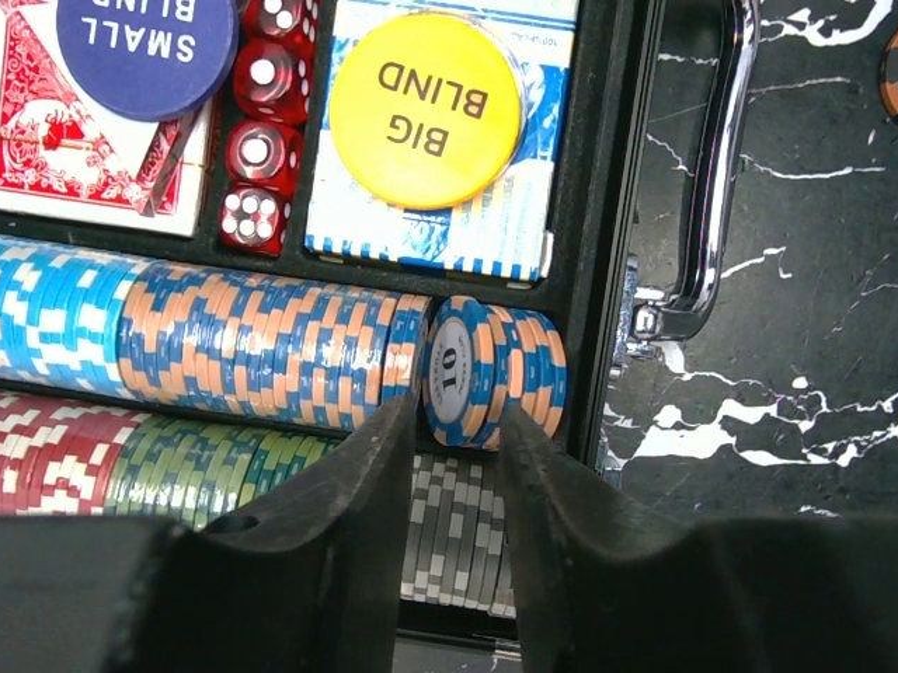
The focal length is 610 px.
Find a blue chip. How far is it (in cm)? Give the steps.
Location: (149, 49)
Endpoints: (65, 60), (233, 60)
Apparent size = 233 - 65 = 168 px
Actual size ~ 4.5 cm
Depth = focal length * actual size / apparent size = 610 * 4.5 / 168 = 16.3 cm
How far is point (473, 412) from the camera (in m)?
0.153
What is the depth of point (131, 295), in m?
0.152
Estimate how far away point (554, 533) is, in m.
0.072
